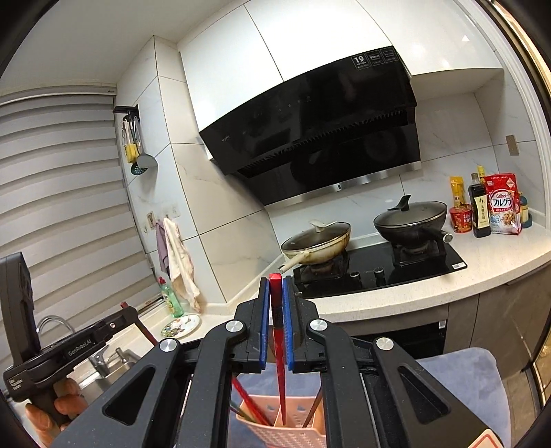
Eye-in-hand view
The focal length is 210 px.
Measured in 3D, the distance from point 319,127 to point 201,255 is 67.9 centimeters.
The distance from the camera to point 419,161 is 81.1 centimeters.
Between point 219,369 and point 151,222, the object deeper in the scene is point 151,222.
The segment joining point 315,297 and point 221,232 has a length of 47.7 centimeters.
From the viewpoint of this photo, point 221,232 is 90.9 centimeters away.
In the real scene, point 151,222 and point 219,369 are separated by 104.8 centimeters, point to point.
